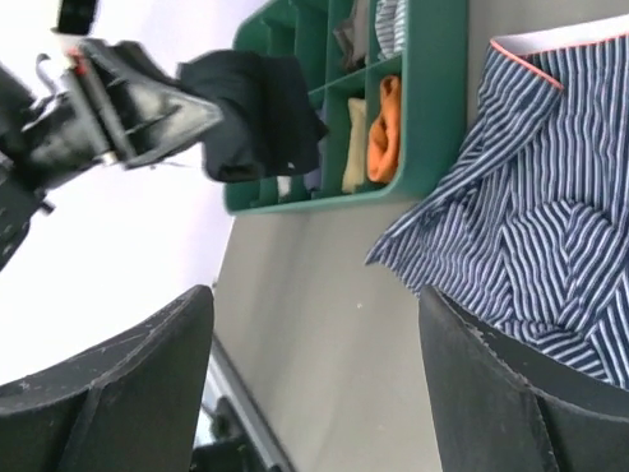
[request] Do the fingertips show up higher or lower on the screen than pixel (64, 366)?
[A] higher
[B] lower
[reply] [A]
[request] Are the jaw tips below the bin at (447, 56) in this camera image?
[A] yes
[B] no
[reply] [A]
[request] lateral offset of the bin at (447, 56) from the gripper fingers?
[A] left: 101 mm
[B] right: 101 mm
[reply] [B]
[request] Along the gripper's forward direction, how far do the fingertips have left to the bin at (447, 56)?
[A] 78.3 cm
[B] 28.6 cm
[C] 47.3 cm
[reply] [B]
